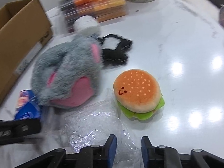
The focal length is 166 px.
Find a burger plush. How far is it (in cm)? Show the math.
Location: (138, 92)
Endpoints: (129, 70), (147, 118)
Size in pixels = √((147 - 129)² + (118 - 70)²) = 51 px
Actual size ≈ 5.7 cm
Distance = focal length × actual size / size in pixels = 166 × 5.7 / 51 = 18.6 cm
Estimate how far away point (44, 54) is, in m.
0.181
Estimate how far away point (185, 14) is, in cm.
29.0
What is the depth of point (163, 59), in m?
0.234
